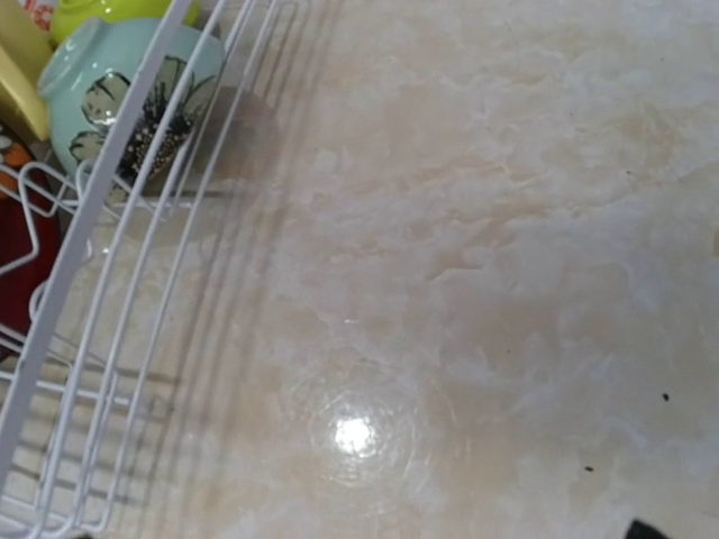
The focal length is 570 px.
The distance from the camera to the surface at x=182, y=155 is 28.2 cm.
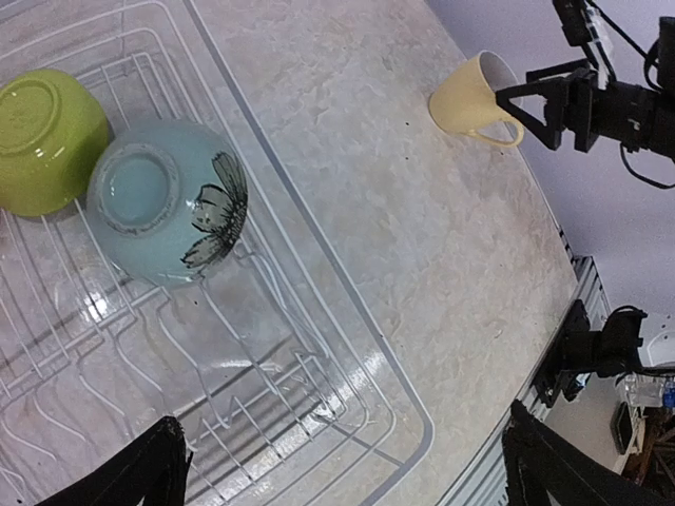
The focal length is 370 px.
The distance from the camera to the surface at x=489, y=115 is 38.4 cm.
